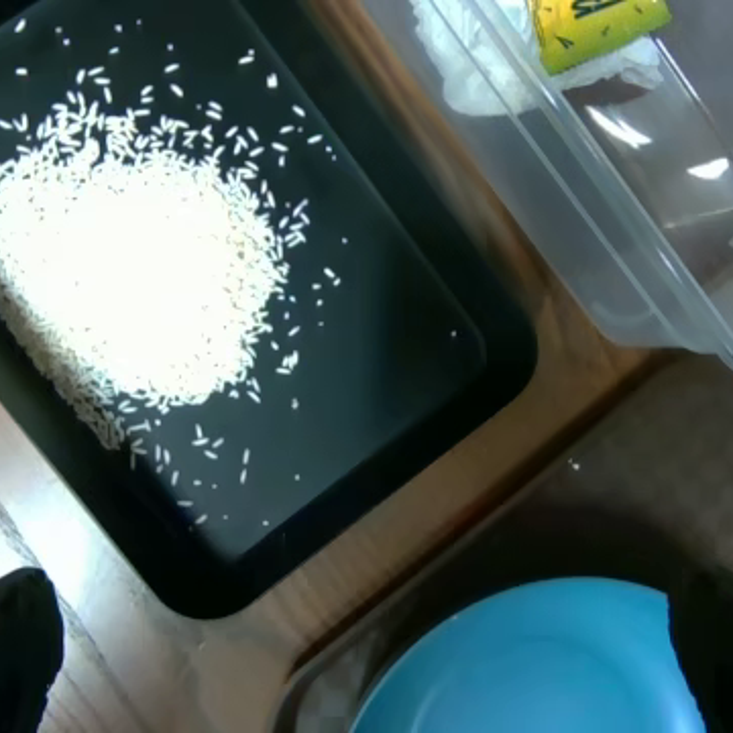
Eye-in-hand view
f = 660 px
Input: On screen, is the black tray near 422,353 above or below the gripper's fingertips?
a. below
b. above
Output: b
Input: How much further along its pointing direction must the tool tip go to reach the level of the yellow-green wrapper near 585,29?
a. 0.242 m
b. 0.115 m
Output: a
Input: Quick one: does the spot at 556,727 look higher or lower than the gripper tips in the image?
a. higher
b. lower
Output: b
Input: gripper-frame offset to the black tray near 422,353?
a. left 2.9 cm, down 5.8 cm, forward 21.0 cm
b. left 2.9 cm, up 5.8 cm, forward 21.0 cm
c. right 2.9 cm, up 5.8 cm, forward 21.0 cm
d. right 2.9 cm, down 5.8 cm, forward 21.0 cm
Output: d
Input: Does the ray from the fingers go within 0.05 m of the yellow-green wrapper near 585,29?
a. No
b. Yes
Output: a
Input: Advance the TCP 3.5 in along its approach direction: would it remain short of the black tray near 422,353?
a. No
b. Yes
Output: b
